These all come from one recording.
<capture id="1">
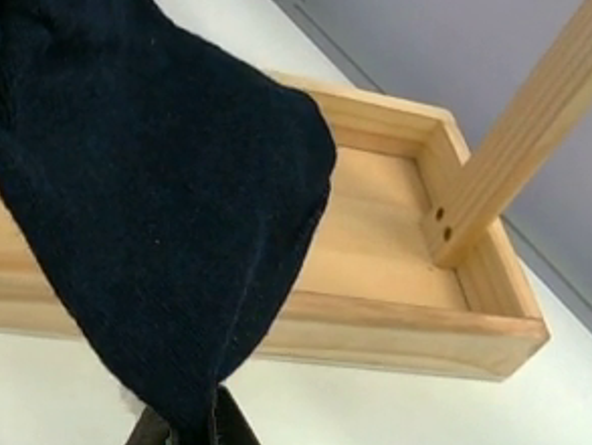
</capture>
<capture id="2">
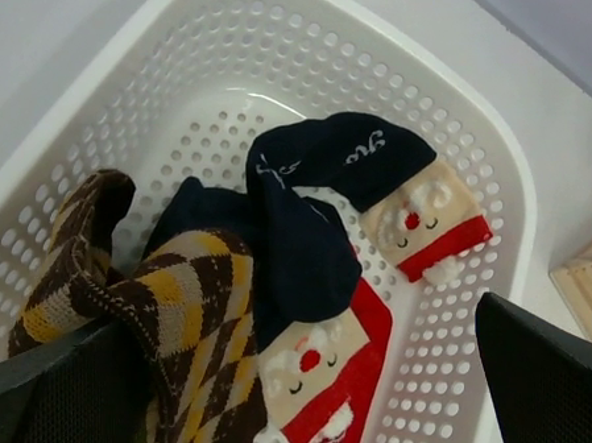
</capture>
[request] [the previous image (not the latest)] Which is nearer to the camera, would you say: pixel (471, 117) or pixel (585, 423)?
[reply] Pixel (585, 423).
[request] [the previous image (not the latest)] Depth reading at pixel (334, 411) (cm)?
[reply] 48.7 cm.
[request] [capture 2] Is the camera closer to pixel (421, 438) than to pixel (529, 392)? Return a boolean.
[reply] False
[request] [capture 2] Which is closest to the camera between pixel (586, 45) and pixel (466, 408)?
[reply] Pixel (466, 408).
